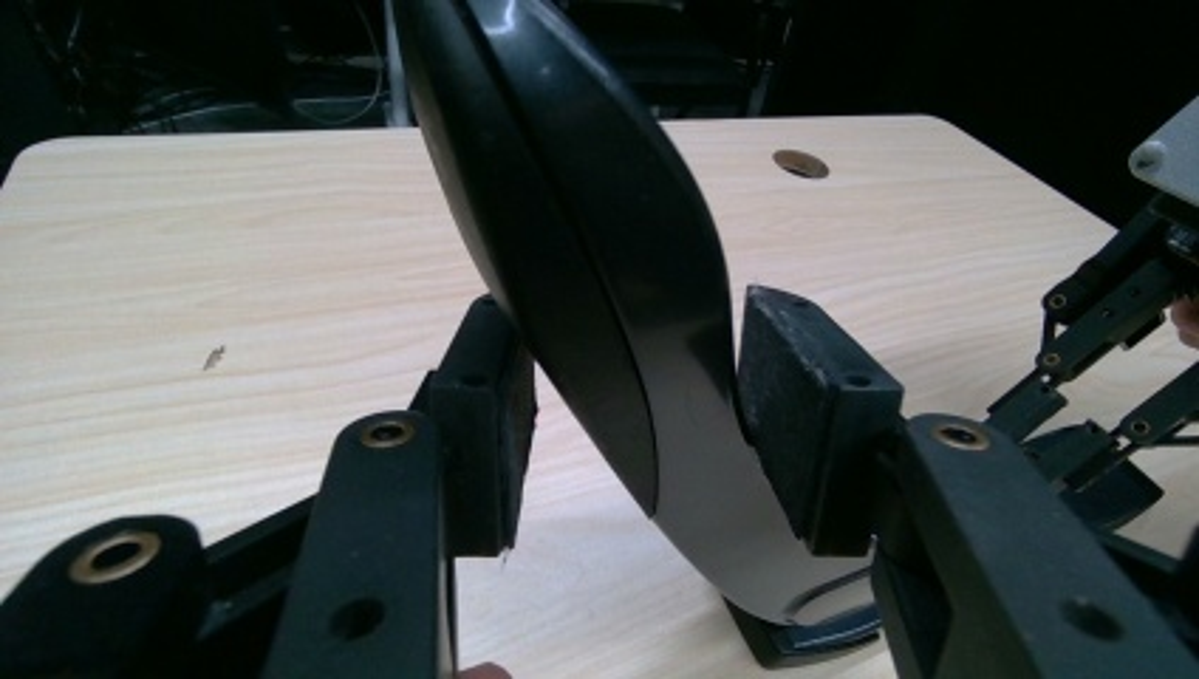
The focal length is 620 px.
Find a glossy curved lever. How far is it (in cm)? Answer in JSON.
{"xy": [572, 190], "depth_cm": 6.8}
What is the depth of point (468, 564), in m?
0.23
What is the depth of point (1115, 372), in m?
0.39
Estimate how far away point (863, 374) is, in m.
0.08
